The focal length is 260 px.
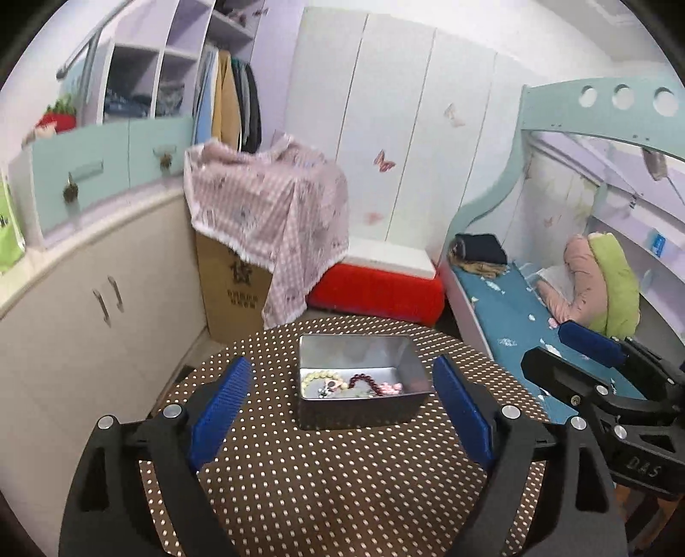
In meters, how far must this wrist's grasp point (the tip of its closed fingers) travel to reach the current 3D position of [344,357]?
0.22

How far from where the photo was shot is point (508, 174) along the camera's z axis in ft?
4.28

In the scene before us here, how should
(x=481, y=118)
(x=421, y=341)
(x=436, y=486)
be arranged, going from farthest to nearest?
(x=481, y=118) → (x=421, y=341) → (x=436, y=486)

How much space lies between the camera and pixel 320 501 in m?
0.20

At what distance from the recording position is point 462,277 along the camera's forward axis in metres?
1.34

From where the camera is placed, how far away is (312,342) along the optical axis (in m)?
0.32

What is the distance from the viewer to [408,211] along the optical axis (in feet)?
5.10

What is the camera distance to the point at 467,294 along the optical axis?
121.7 centimetres

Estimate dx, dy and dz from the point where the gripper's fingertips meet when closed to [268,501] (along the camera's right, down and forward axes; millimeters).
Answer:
(-73, 175, 57)

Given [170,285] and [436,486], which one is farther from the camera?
[170,285]

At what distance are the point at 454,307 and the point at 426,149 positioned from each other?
0.92 m

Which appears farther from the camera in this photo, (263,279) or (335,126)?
(335,126)

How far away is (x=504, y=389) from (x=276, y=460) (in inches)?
13.91

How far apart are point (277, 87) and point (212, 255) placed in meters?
1.02

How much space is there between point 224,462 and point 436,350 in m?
0.35

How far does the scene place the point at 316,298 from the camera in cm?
149.9

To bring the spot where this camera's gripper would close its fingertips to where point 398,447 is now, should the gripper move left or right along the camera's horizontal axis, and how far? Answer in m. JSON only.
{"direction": "right", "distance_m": 0.064}

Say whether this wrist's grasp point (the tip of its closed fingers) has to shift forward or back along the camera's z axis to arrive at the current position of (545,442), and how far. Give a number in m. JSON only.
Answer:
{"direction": "back", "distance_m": 0.076}

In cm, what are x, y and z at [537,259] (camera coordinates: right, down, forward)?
(141.4, -20.6, 155.7)

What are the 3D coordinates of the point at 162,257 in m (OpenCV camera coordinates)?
(-0.650, -0.105, 0.782)

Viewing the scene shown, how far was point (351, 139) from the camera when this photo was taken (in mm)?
1358

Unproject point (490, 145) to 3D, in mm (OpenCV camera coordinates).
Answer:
(887, -857, 1256)

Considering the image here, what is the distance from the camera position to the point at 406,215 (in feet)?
5.14

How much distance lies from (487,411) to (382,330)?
0.37 metres

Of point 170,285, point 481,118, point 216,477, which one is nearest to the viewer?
point 216,477

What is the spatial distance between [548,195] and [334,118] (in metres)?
1.48
